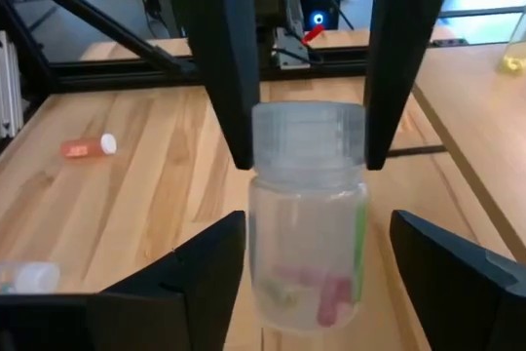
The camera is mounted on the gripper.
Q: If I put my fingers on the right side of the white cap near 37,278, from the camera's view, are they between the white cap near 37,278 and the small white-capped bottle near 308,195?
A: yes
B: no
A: A
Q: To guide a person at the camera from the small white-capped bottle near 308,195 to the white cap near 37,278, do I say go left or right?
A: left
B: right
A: A
